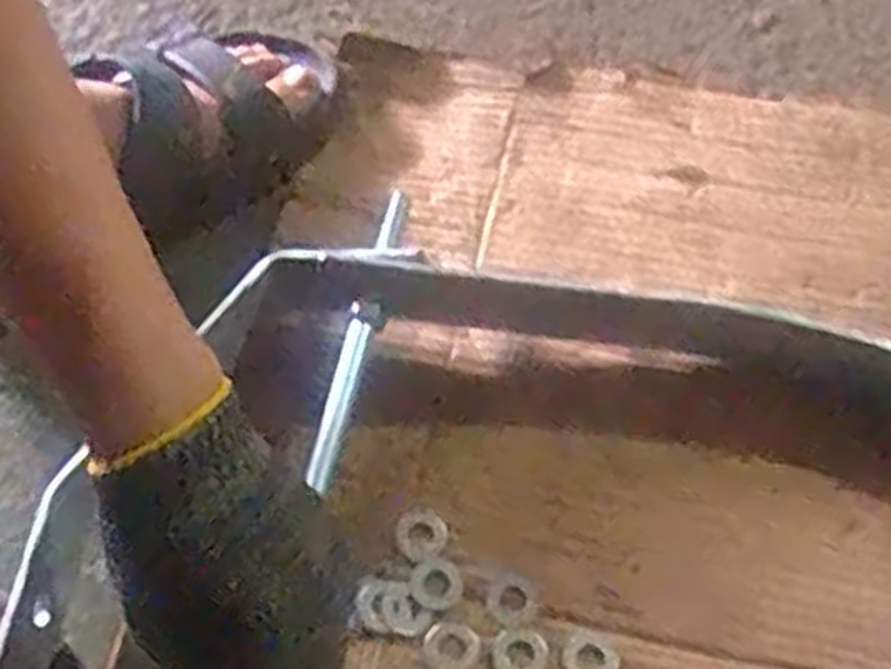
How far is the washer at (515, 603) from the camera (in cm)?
49.8
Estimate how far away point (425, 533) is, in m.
0.512
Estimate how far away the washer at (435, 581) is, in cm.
50.3
